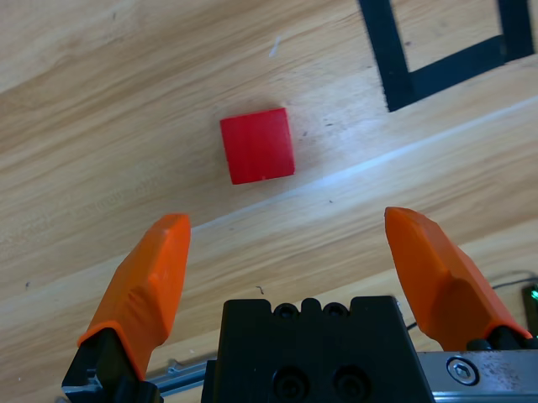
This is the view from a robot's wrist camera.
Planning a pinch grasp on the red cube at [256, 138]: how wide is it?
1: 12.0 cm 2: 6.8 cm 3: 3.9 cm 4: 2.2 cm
3: 3.9 cm
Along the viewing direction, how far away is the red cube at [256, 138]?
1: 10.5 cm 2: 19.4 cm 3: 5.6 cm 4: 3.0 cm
2: 19.4 cm
